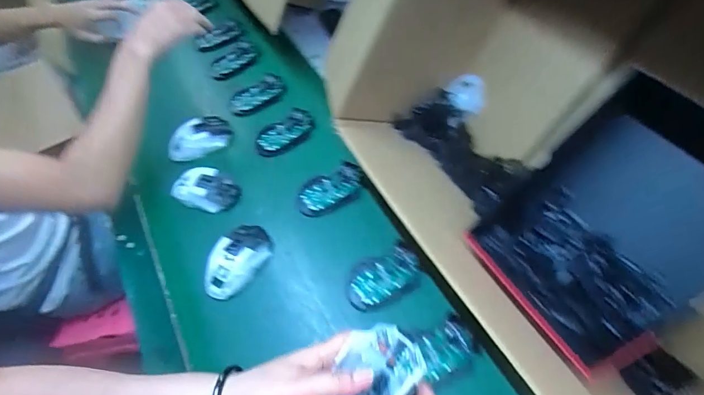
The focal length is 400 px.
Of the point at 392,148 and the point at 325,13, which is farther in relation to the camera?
the point at 325,13

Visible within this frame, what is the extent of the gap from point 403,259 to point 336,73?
623 mm

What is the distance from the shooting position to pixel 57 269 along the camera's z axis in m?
0.819

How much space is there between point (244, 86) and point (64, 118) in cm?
42.7

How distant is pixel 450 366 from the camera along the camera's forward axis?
18.96 inches

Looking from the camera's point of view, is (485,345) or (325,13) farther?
(325,13)

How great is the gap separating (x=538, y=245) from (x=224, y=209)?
473mm

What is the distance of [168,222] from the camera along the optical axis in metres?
0.679

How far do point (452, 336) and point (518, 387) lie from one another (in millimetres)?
90

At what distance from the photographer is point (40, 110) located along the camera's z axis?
2.922 ft

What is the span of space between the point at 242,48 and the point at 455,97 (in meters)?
0.514

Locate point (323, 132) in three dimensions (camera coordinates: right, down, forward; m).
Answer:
(-0.051, -0.118, 0.728)

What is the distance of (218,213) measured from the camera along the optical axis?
2.154ft

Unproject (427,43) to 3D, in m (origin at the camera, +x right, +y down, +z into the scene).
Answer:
(0.120, -0.244, 0.627)

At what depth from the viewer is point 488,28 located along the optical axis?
1.978ft

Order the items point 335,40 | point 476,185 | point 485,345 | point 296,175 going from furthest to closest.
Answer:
1. point 335,40
2. point 296,175
3. point 476,185
4. point 485,345

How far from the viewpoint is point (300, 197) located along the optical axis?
2.139ft

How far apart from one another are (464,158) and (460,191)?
53mm

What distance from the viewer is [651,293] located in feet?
1.340

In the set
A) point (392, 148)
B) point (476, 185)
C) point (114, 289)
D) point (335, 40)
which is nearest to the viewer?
point (476, 185)

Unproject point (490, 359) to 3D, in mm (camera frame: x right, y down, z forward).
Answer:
(169, 197, 479)

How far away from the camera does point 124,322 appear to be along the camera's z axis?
88.5 centimetres

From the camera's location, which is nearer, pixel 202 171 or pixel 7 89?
pixel 202 171
